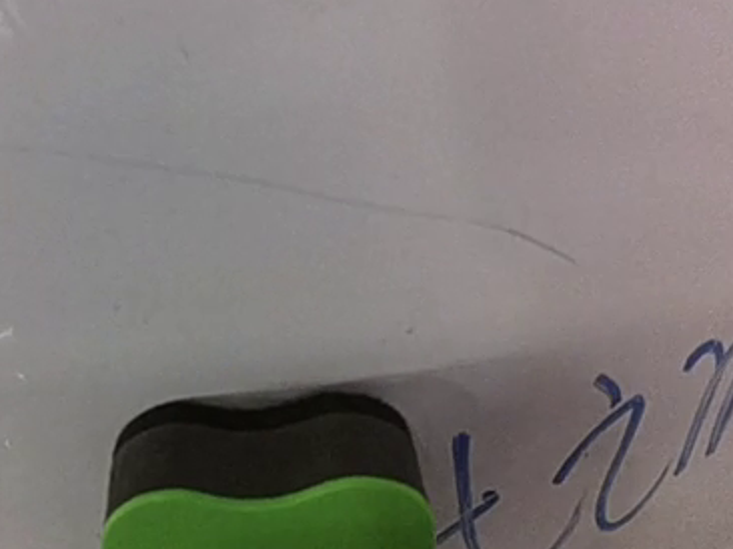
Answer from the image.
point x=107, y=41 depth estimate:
5.8 cm.
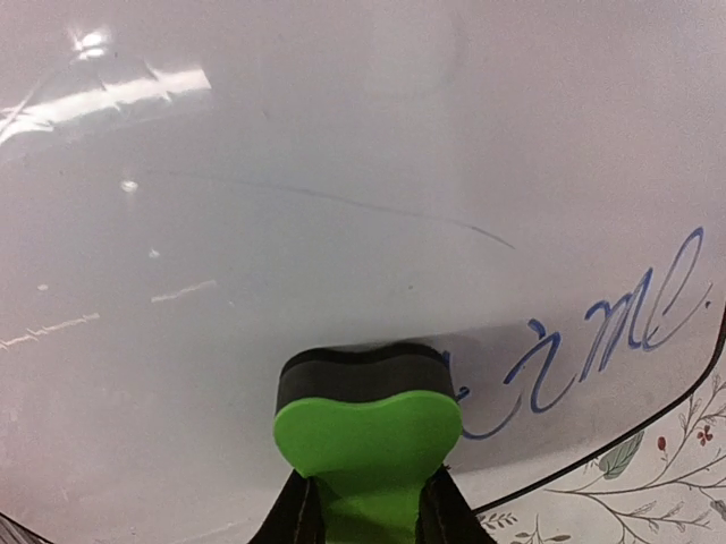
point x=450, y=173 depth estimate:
7.0 cm.
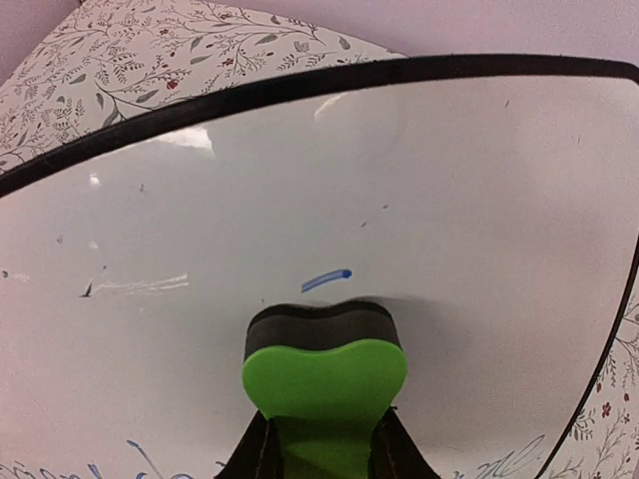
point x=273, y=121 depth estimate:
6.8 cm.
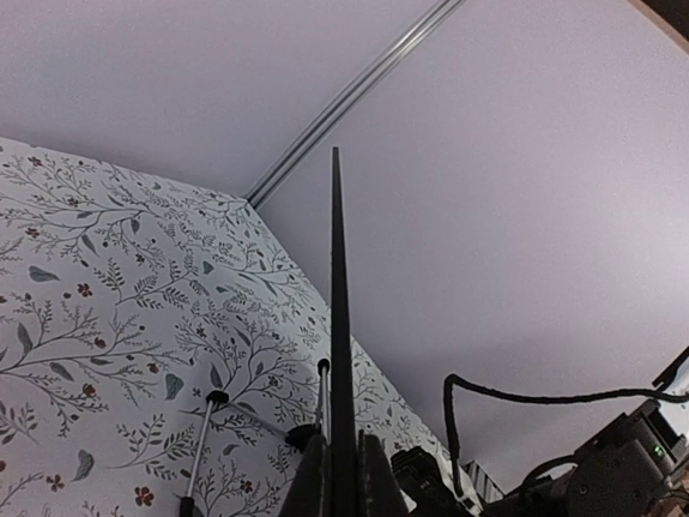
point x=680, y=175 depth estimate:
58.4 cm.
